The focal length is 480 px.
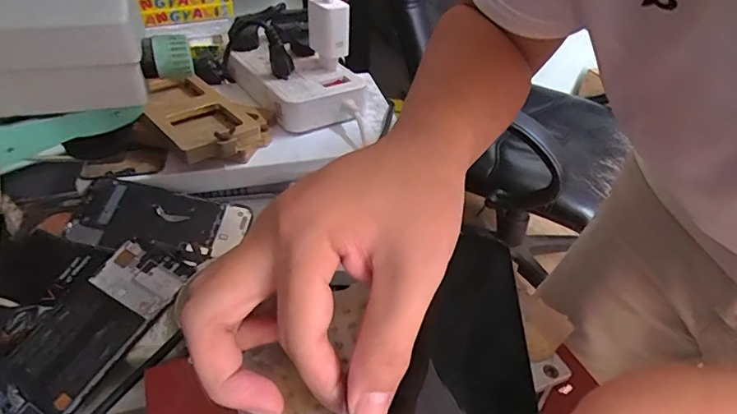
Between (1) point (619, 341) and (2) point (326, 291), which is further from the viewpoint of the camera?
(1) point (619, 341)

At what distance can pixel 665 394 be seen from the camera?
168 mm

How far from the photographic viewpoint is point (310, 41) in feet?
1.788

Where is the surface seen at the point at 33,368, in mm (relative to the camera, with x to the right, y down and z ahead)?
(-235, 113, 334)

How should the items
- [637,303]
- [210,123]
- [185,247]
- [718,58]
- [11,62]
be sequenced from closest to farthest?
[718,58], [11,62], [185,247], [210,123], [637,303]

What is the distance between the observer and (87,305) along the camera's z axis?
36.2 cm

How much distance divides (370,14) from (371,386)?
100.8cm

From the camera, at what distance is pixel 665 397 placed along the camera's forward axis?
0.168m

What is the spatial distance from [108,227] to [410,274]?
12.89 inches

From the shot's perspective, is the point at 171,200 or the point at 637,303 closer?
the point at 171,200

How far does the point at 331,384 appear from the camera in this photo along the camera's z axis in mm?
202

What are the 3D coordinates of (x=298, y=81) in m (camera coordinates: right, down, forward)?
(-0.077, -0.138, 0.525)

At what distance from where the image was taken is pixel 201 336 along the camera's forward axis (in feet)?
0.647

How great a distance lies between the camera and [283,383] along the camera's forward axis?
23.0 cm

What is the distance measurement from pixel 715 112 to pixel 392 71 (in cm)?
85.9

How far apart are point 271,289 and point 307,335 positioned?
2.7 cm

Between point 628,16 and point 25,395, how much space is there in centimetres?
46.8

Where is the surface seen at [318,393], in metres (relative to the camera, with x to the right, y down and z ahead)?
(-0.021, 0.079, 0.202)

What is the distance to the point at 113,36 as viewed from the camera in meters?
0.326

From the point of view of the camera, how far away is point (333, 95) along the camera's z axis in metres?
0.506

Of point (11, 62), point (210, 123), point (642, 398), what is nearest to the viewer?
point (642, 398)

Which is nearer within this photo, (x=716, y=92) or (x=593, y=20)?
(x=716, y=92)

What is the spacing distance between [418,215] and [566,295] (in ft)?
1.526
